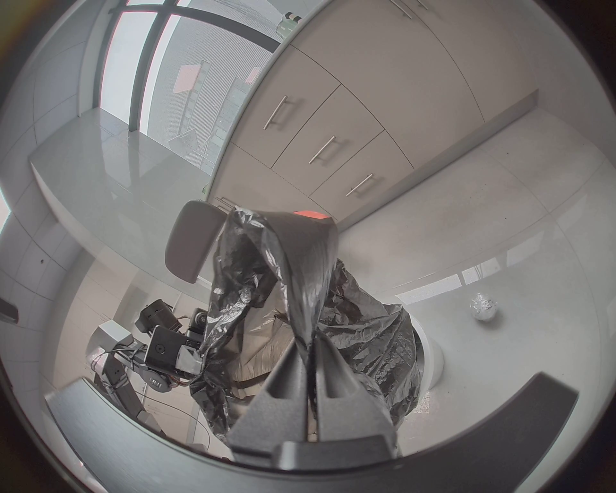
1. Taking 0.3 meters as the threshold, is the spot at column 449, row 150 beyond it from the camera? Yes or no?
Yes.
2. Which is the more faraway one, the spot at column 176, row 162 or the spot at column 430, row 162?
The spot at column 176, row 162.
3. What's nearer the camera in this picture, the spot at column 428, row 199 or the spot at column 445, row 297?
The spot at column 445, row 297.
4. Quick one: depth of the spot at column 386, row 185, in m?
0.68 meters.
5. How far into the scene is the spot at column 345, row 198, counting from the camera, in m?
0.77 meters.
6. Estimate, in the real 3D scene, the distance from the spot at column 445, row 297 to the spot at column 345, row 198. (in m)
0.58 meters.
